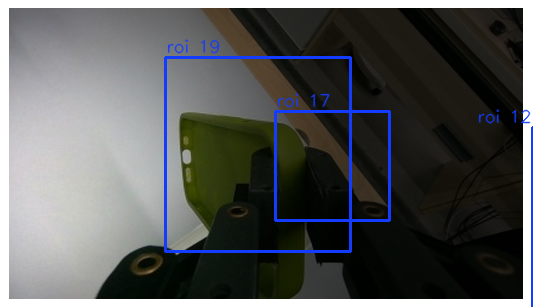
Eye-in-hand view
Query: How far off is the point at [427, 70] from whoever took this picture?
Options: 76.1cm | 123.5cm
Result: 123.5cm
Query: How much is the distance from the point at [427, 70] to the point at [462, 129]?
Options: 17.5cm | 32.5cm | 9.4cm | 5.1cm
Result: 32.5cm
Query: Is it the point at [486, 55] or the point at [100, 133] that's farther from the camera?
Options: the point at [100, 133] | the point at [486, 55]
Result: the point at [486, 55]
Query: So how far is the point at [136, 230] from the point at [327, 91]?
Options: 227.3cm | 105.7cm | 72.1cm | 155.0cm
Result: 155.0cm
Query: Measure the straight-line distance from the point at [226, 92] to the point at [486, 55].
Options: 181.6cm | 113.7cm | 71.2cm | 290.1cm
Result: 113.7cm
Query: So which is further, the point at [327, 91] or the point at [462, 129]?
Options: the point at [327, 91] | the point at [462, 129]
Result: the point at [327, 91]
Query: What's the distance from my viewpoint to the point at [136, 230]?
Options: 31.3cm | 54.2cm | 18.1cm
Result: 31.3cm
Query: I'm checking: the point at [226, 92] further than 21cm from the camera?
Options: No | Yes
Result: Yes
